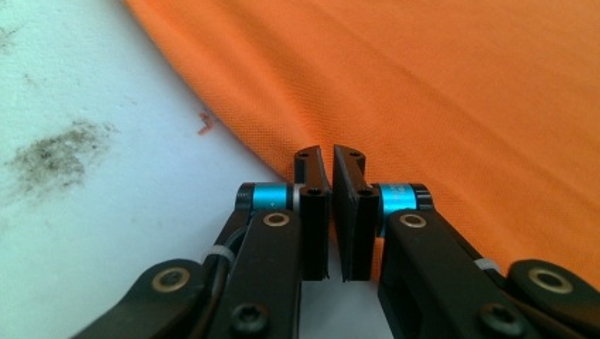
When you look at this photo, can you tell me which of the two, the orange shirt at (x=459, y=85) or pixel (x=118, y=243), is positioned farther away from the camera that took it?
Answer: The more distant is the orange shirt at (x=459, y=85).
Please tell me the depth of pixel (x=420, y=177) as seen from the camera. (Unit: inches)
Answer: Looks like 4.4 inches.
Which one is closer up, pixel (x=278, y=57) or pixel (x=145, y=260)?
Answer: Pixel (x=145, y=260), by the look of it.
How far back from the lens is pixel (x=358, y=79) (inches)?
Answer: I'd say 5.5 inches.
